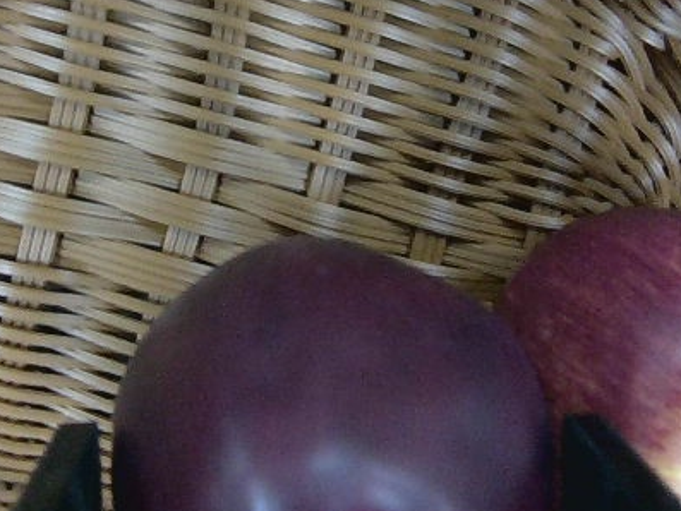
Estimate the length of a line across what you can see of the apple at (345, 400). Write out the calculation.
Actual size ≈ 7.6 cm
Edge pixels: (117, 400), (542, 400)
Size in pixels = 542 − 117 = 425 px
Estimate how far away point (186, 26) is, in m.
0.193
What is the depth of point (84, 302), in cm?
20.2
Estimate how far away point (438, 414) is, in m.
0.124
